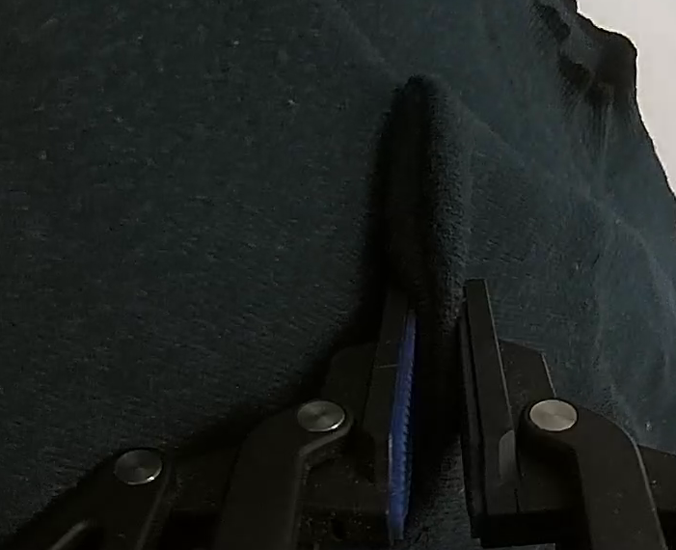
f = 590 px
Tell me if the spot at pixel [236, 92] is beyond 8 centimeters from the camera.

Yes.

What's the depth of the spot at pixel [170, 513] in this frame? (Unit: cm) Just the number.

7.9

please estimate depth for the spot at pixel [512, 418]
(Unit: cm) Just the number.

9.1

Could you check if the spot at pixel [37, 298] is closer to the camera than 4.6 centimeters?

No.

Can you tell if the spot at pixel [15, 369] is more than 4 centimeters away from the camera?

Yes.

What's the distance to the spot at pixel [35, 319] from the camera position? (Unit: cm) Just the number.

9.9

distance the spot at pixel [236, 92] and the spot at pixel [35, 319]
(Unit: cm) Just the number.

6.4

